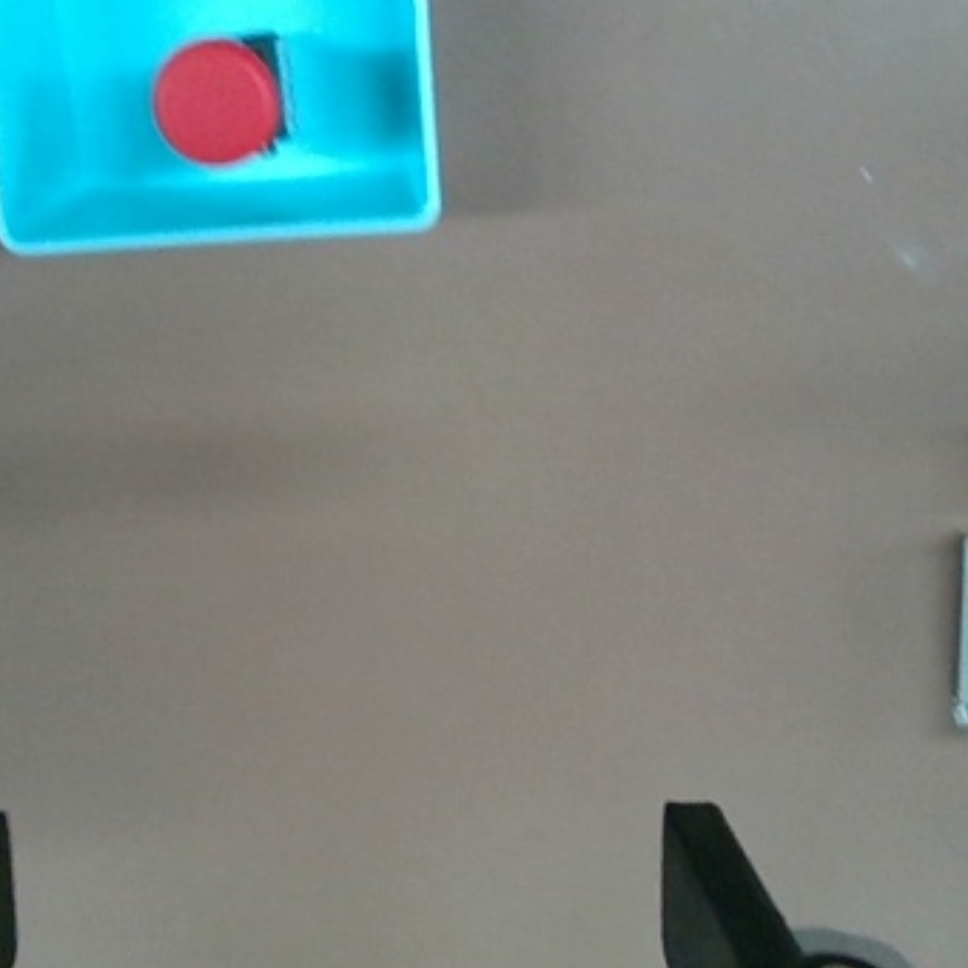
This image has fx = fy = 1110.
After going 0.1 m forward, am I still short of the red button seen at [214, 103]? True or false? True.
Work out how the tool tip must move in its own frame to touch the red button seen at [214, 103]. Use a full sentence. It's 5.0 cm to the left, 14.1 cm up and 17.9 cm forward.
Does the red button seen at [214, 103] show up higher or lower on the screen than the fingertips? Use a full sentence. The red button seen at [214, 103] is higher in the frame.
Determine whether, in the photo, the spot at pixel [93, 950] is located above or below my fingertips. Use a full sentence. The spot at pixel [93, 950] appears below the fingertips in the photo.
